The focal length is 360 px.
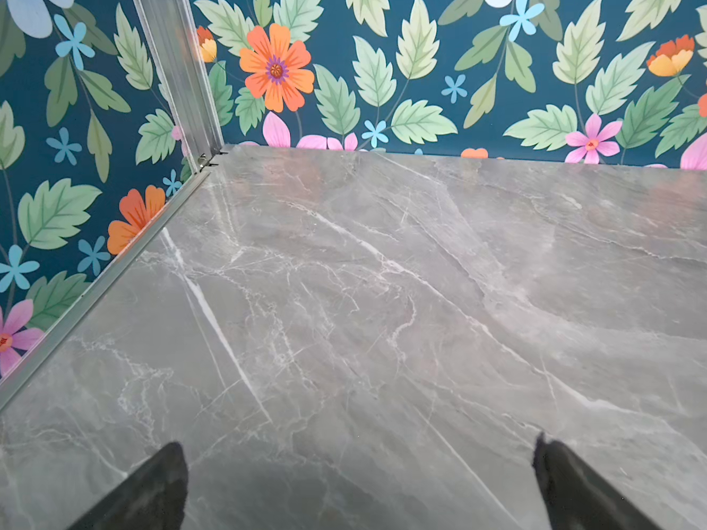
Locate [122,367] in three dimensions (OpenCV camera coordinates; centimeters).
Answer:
(-13.9, 5.8, 22.1)

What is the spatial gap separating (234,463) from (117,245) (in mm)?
295

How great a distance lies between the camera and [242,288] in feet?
0.870

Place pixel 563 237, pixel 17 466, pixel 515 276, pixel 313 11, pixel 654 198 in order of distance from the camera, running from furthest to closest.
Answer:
pixel 313 11 → pixel 654 198 → pixel 563 237 → pixel 515 276 → pixel 17 466

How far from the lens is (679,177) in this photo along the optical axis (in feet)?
1.164

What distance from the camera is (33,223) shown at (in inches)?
11.67

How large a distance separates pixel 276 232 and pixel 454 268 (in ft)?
0.503

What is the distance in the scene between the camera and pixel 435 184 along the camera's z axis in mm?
359

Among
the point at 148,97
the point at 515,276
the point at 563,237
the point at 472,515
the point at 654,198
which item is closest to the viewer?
the point at 472,515

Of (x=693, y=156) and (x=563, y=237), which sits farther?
(x=693, y=156)

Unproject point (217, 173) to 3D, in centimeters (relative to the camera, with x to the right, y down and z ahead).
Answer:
(-14.6, -9.2, 38.8)

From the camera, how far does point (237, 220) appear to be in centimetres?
32.7

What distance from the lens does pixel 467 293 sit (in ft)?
0.829

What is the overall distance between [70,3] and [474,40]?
37.1 centimetres

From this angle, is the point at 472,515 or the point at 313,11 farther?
the point at 313,11

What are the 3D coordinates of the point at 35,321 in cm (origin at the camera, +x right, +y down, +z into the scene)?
(-26.1, 4.3, 30.3)

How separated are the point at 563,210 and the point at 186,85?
0.435 m

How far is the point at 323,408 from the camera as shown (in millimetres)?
197

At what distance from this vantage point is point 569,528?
0.081m

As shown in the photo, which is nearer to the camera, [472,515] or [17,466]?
[472,515]

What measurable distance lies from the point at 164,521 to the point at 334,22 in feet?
1.382

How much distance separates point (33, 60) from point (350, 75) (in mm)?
279

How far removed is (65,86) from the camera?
31.1 centimetres
